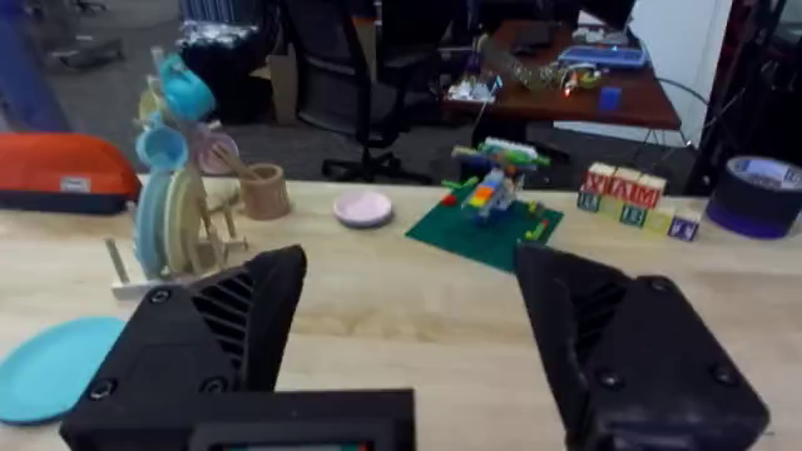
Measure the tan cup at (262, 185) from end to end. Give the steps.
Real span ≈ 7.9 cm
Edges: (259, 165), (269, 219)
Span in the image = sqrt((269 - 259)^2 + (219 - 165)^2) = 55 px
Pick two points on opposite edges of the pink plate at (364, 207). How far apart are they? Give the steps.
Real span ≈ 7.8 cm
Edges: (333, 209), (391, 209)
Span in the image = 391 - 333 = 58 px
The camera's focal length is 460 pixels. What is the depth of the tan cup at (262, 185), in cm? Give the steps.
Distance from the camera = focal length * real span / span in the image = 460 * 7.9 / 55 = 66.1 cm
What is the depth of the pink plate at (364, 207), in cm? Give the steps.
Distance from the camera = focal length * real span / span in the image = 460 * 7.8 / 58 = 61.9 cm
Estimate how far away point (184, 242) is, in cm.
47.5
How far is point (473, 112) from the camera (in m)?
1.41
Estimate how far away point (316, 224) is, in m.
0.61
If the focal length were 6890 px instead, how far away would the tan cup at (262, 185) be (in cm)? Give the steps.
Distance from the camera = focal length * real span / span in the image = 6890 * 7.9 / 55 = 989.7 cm
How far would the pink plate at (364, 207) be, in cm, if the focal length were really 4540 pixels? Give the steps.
Distance from the camera = focal length * real span / span in the image = 4540 * 7.8 / 58 = 610.6 cm
